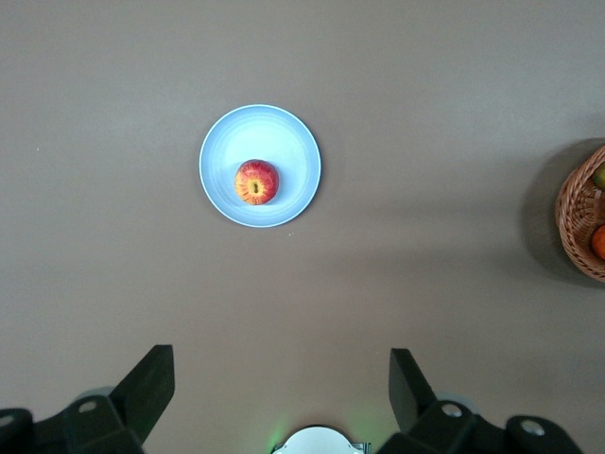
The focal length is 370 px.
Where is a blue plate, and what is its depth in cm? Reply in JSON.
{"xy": [286, 139], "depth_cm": 60.5}
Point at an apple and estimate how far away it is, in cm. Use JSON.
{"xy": [255, 182], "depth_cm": 56.3}
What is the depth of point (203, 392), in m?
0.713
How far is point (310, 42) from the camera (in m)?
0.582
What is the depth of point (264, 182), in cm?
56.3
